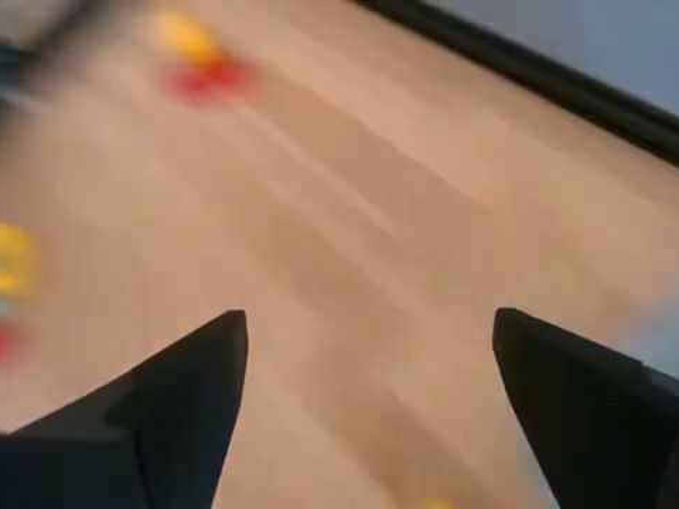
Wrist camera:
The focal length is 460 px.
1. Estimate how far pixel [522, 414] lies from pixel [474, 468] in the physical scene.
Somewhere around 172 mm.
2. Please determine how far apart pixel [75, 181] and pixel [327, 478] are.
I'd say 397 mm.
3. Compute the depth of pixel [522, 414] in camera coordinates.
Approximately 95 mm.
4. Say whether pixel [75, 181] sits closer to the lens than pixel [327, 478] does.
no
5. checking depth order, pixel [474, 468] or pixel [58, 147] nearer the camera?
pixel [474, 468]
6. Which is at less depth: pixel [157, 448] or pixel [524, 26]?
Pretty sure it's pixel [157, 448].
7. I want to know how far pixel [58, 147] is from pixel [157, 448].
Around 545 mm, point to point.
